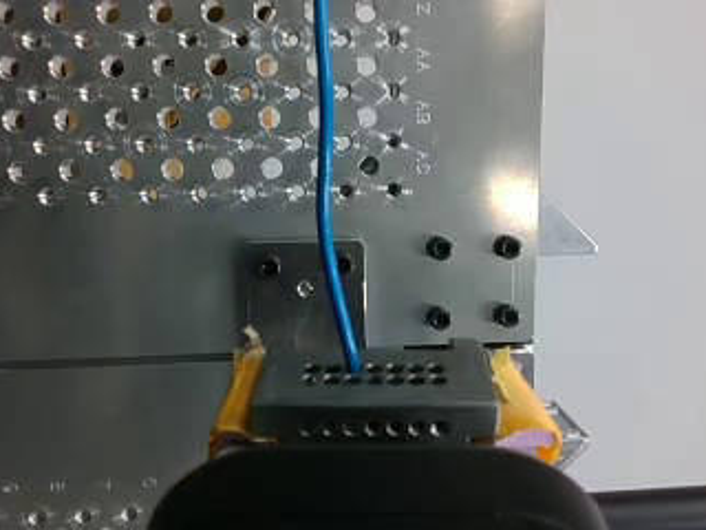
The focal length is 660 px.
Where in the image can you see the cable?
(327, 166)

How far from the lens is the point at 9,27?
261 mm

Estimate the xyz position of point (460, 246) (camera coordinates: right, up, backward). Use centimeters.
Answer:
(4.6, 0.8, -28.3)

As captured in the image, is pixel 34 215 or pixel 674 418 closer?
pixel 34 215

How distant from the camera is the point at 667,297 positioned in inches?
12.64

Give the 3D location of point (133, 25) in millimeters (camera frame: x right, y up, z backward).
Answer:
(-85, 93, -263)

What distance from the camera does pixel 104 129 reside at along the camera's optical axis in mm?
268

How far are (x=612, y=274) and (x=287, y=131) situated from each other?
0.167 m

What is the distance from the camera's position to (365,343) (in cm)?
28.4

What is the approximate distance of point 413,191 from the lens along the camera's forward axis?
0.914ft

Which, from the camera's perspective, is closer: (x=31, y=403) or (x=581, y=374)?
(x=31, y=403)

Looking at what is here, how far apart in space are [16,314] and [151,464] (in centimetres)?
8.5

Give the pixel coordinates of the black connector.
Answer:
(378, 387)

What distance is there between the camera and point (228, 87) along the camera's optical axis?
10.56 inches

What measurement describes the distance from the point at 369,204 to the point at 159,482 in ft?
0.502

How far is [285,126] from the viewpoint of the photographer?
0.891ft

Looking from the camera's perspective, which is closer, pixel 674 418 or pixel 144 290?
pixel 144 290

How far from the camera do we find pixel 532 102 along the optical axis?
275 millimetres
